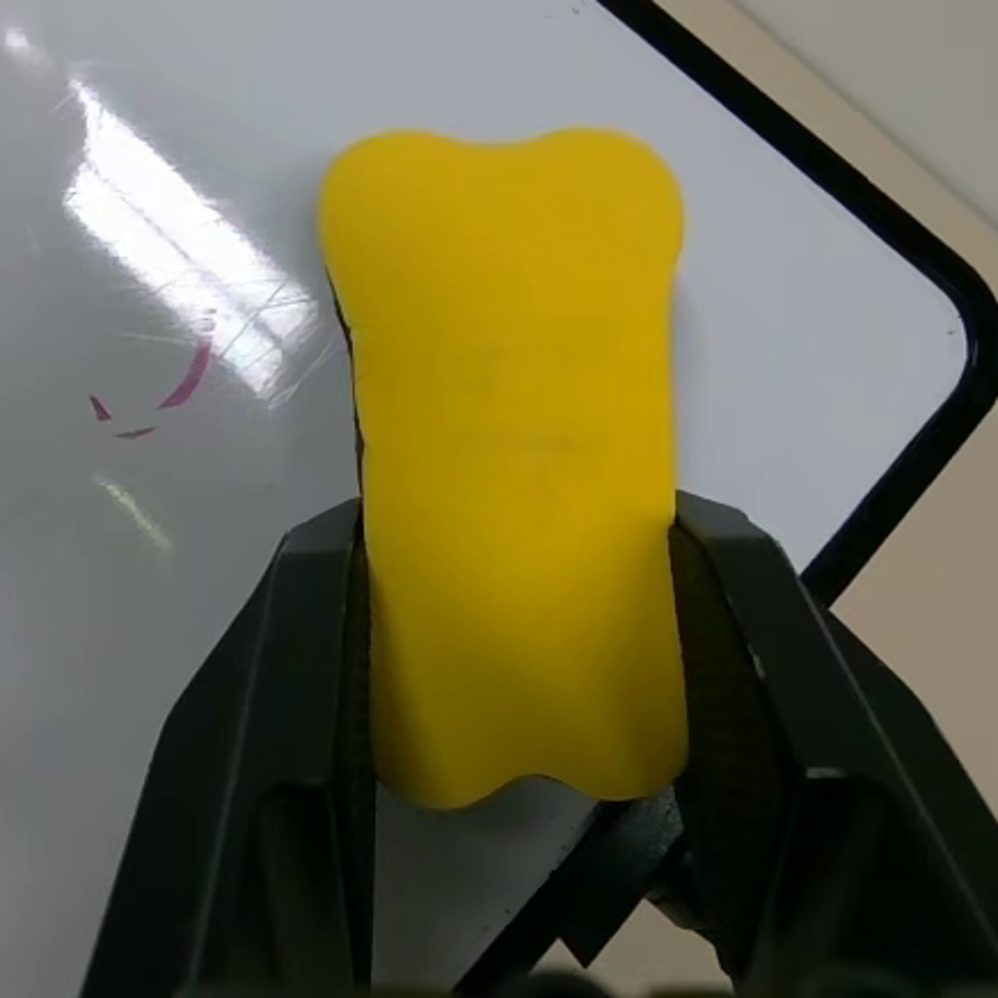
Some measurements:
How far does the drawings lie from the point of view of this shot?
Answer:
about 0.114 metres
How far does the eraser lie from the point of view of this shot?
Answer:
about 0.086 metres
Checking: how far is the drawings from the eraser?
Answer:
about 0.050 metres
